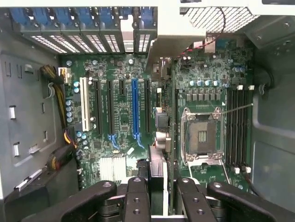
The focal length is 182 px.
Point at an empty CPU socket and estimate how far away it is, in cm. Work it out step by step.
Position in the image: (201, 136)
Edges: (202, 119), (202, 153)
Apparent size = 153 − 119 = 34 px
Physical size ≈ 6.0 cm
Depth = focal length × physical size / apparent size = 182 × 6.0 / 34 = 32.1 cm
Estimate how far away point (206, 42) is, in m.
0.276
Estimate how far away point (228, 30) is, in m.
0.256
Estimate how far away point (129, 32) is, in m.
0.202
